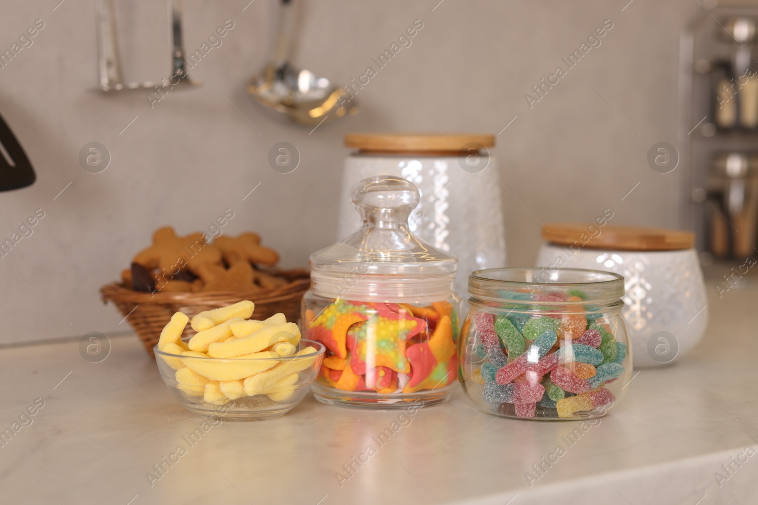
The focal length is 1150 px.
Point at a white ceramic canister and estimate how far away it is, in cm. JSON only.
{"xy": [646, 281], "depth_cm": 86.1}
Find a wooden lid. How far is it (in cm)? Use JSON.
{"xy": [618, 236], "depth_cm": 86.8}
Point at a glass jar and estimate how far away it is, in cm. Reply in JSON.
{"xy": [383, 307], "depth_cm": 74.7}
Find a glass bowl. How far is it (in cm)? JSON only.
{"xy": [241, 382], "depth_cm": 71.7}
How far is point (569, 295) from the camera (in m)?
0.735
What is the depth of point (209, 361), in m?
0.711
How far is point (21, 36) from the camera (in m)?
0.913
